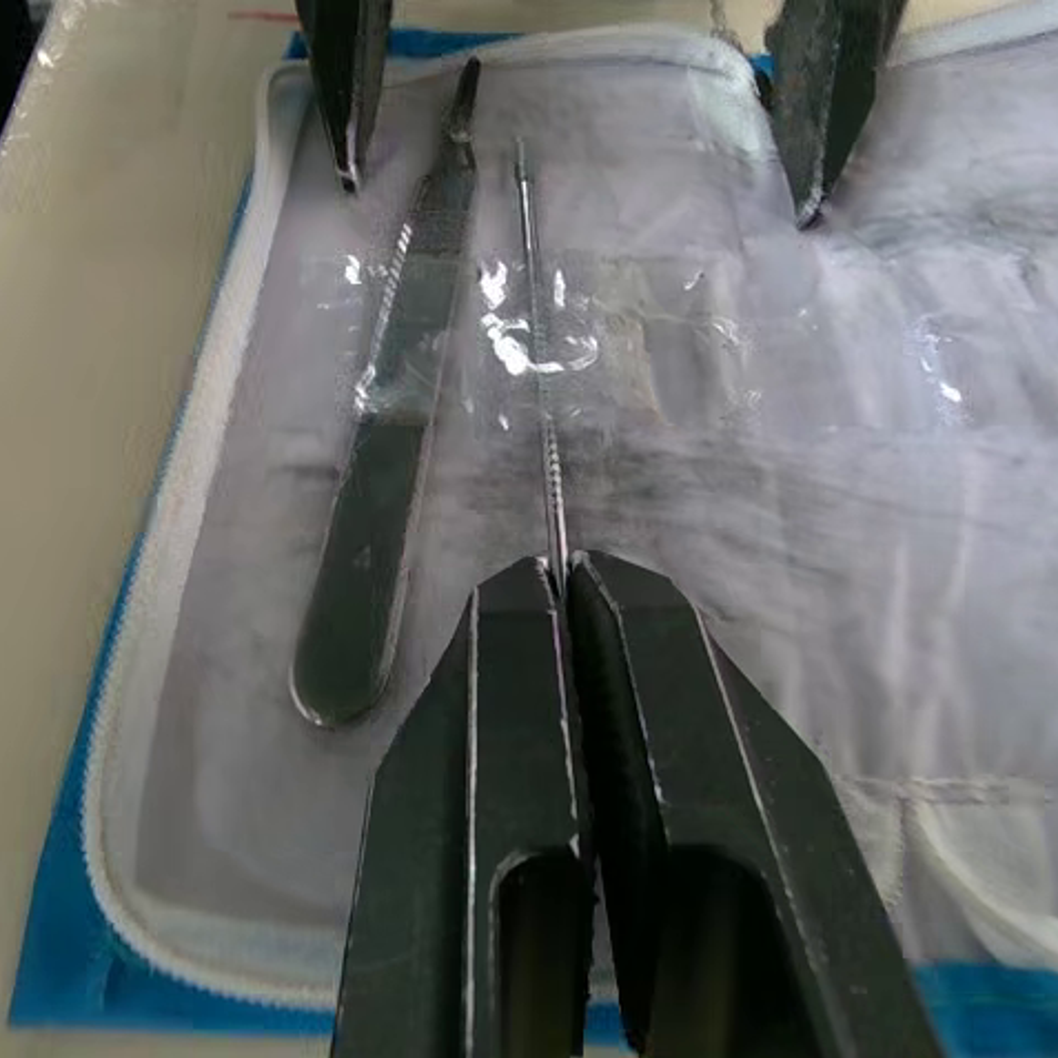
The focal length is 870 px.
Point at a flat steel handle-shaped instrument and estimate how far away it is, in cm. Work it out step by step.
Position in the image: (387, 442)
Edges: (358, 388), (436, 405)
Size in pixels = sqrt((436 - 358)**2 + (405 - 388)**2) = 80 px
Actual size ~ 1.1 cm
Distance from the camera = focal length * actual size / size in pixels = 870 * 1.1 / 80 = 12.0 cm
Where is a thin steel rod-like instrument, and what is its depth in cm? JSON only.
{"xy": [546, 424], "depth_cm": 11.6}
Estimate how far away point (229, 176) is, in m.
0.151
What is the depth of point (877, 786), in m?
0.093
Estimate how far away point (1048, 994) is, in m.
0.085
